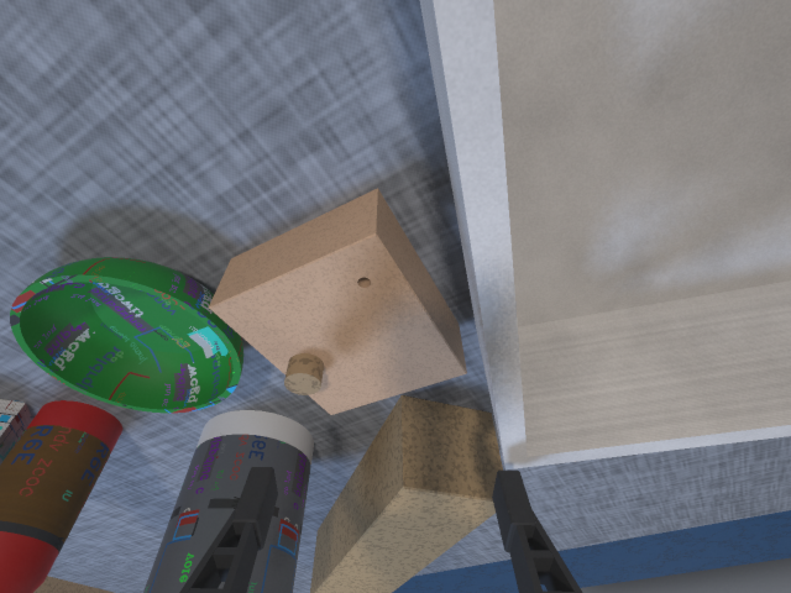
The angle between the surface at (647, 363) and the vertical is 0°.
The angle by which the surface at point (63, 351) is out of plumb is 17°.
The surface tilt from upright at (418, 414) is 0°.
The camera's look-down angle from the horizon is 48°.
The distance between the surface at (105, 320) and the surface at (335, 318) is 11.2 cm.
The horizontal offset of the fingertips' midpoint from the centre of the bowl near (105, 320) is 10.0 cm.
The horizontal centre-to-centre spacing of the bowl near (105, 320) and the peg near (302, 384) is 6.8 cm.
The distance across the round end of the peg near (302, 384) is 1.4 cm.
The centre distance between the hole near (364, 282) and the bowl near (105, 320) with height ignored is 10.1 cm.
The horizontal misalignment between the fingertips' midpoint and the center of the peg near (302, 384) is 3.2 cm.
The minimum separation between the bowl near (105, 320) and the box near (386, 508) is 8.4 cm.
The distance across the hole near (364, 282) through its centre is 0.4 cm.
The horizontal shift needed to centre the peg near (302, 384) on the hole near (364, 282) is 4.9 cm.
